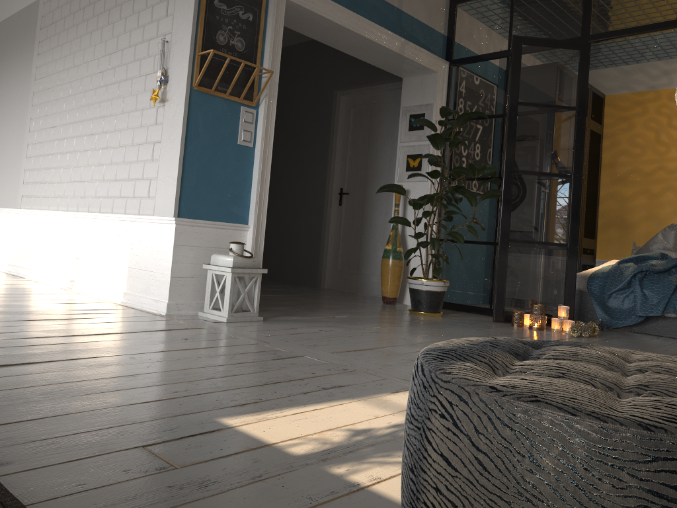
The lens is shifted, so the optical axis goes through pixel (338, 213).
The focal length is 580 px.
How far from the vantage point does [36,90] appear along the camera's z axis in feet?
17.6

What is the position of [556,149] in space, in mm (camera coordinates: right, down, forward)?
(1752, -521, 4704)

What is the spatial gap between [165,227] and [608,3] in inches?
151

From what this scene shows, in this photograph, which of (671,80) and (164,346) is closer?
(164,346)

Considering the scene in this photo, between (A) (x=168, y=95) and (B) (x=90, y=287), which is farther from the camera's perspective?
(B) (x=90, y=287)

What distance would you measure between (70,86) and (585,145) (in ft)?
17.9

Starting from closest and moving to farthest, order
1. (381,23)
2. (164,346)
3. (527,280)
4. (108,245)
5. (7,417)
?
(7,417) < (164,346) < (108,245) < (527,280) < (381,23)

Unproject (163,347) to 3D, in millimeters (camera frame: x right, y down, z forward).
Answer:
(-764, 583, 2555)

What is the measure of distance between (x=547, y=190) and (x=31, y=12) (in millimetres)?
5118

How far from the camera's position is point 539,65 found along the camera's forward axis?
473 cm

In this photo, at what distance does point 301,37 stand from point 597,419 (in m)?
6.93

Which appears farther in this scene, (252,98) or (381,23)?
(381,23)

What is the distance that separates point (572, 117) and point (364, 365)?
316cm

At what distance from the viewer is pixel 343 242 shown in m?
6.70

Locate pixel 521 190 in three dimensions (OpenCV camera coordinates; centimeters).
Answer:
(146, -19, 467)

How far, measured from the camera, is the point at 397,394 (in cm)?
208

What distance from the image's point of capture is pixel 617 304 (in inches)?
188

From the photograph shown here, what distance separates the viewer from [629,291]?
474cm

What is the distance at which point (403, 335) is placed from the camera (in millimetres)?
3530

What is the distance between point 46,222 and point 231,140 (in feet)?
7.05

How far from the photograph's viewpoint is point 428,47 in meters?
5.49

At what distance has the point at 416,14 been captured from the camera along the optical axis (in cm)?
534

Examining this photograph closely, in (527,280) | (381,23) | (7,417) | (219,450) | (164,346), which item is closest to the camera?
(219,450)
